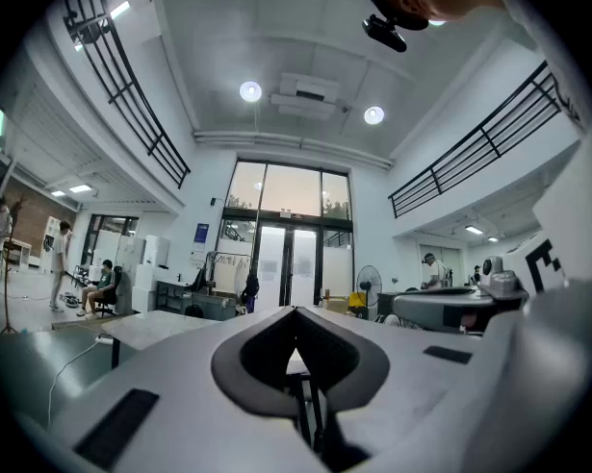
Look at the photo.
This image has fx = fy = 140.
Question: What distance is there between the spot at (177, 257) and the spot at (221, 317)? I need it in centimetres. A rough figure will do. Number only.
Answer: 177

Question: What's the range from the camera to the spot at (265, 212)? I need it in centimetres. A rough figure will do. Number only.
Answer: 372

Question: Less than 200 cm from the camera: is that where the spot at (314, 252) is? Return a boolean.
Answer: false

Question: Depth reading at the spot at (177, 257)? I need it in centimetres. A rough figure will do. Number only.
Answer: 279

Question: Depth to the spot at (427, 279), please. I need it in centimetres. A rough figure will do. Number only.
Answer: 370

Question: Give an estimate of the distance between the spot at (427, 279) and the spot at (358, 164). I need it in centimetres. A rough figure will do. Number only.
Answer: 447

